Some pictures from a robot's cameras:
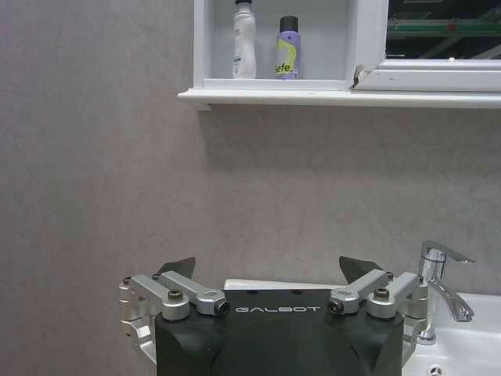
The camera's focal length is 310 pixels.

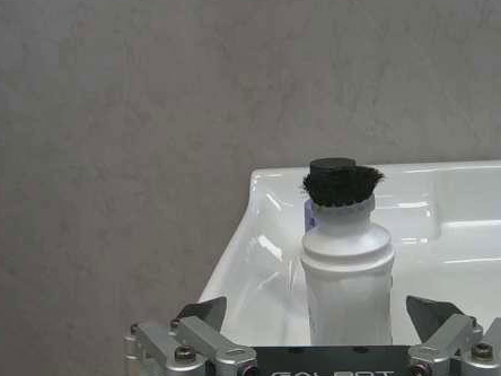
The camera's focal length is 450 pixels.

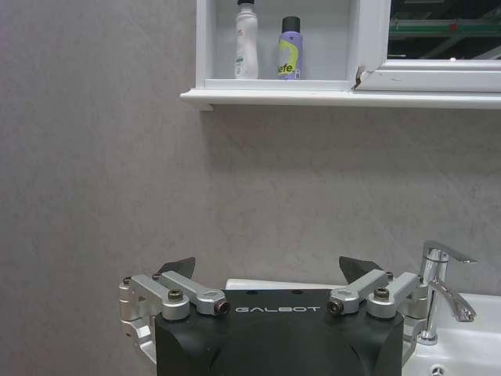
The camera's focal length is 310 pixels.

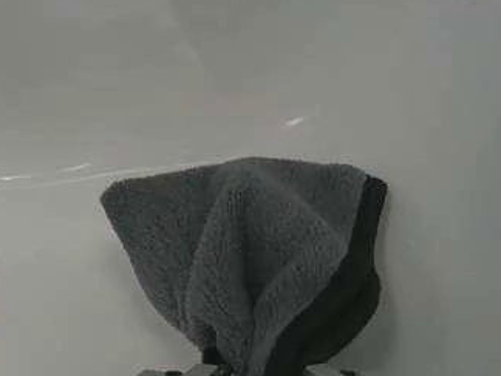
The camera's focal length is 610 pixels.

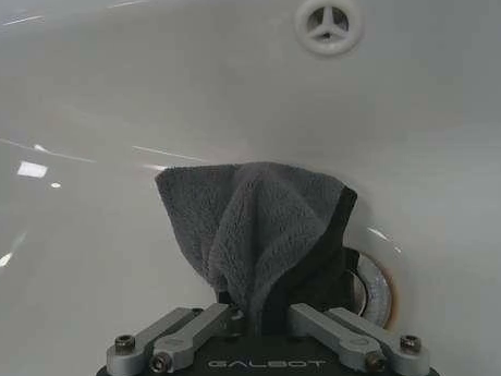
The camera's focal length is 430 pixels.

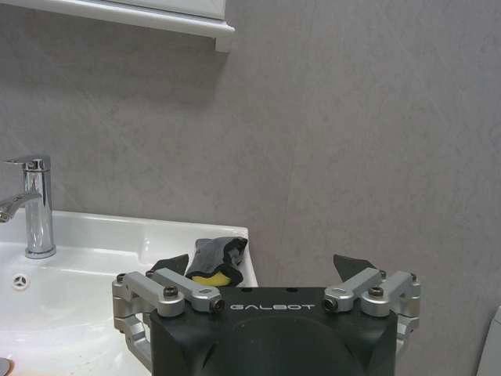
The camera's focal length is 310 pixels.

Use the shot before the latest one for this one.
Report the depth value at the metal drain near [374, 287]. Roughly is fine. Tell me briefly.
Seen from the camera, the metal drain near [374, 287] lies at a depth of 9 in.

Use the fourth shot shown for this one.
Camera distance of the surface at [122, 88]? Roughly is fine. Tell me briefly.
The distance from the camera to the surface at [122, 88] is 10 in.

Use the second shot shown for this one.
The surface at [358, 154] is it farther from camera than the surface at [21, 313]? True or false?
False.

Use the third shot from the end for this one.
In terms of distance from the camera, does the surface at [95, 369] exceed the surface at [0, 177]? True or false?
False.

